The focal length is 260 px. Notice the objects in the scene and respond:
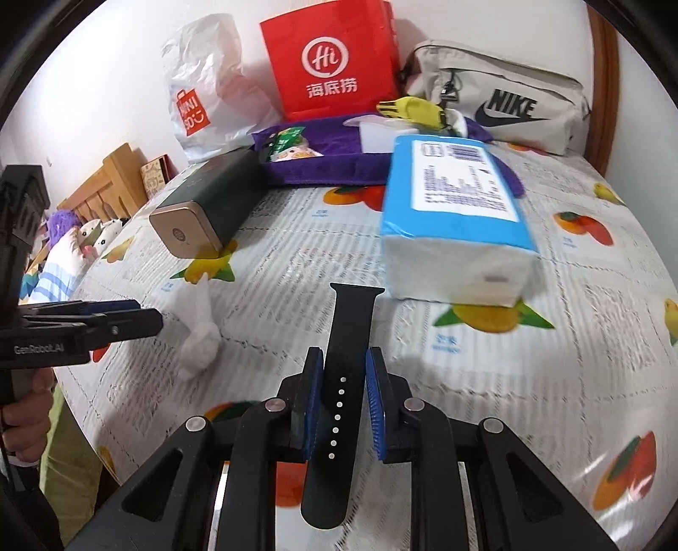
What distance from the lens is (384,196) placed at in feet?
0.829

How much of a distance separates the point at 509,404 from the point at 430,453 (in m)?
0.089

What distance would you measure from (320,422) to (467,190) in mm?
155

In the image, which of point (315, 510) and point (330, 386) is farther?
point (330, 386)

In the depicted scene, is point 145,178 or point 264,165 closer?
point 264,165

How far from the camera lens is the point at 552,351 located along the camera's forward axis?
12.3 cm

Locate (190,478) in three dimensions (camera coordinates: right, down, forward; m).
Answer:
(-0.038, 0.047, 0.043)

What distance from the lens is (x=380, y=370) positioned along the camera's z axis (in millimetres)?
99

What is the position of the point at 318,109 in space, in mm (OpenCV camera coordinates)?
(-49, -344, 415)

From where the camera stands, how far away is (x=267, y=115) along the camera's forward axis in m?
0.435

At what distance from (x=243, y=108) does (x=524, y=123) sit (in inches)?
20.26

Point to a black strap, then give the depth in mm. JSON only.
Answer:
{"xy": [339, 407], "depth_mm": 110}

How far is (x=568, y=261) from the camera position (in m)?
0.163

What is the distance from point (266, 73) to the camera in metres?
0.438

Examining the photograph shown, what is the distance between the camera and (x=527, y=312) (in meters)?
0.145

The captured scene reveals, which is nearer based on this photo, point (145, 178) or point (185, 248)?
point (185, 248)

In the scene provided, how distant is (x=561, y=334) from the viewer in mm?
128

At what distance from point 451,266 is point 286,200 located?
20.9 cm
